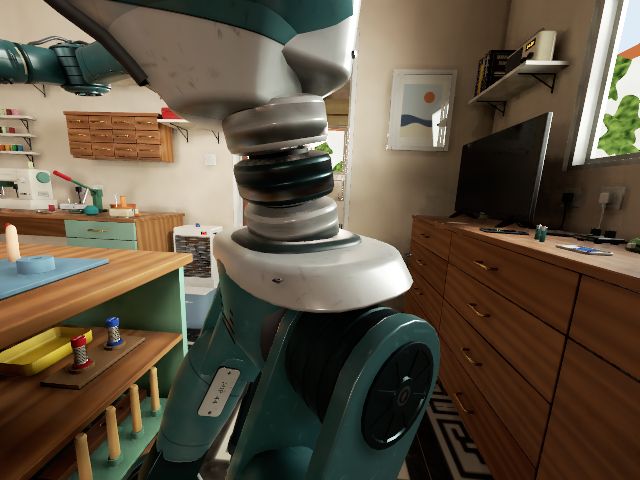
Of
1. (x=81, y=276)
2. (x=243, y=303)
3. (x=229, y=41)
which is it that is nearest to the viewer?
(x=229, y=41)

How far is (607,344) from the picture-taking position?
50.4cm

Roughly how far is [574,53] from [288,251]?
5.701 ft

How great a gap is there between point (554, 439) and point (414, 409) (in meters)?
0.691

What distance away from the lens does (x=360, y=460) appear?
188 mm

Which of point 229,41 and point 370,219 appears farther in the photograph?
point 370,219

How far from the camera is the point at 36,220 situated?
213.6 centimetres

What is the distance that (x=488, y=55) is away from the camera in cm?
156.7

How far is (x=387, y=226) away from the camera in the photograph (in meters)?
1.965

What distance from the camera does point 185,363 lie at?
16.05 inches

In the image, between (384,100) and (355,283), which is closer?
(355,283)

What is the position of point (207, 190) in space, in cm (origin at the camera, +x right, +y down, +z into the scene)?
(-87.2, -38.4, 201.9)

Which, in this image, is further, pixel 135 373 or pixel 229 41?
pixel 135 373

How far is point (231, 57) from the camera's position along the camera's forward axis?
0.187 meters

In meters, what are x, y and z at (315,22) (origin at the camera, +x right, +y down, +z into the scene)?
(-0.003, -0.163, 0.195)

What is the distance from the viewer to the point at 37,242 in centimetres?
220.3

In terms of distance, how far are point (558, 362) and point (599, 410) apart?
110 millimetres

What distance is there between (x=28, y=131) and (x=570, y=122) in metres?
3.536

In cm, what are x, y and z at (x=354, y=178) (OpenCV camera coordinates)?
(25.5, -45.4, 192.3)

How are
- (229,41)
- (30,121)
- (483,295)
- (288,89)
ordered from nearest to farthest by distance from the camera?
(229,41) → (288,89) → (483,295) → (30,121)

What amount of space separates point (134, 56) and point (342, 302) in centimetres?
25.6

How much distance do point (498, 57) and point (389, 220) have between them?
116.0 cm

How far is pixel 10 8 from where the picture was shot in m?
1.893
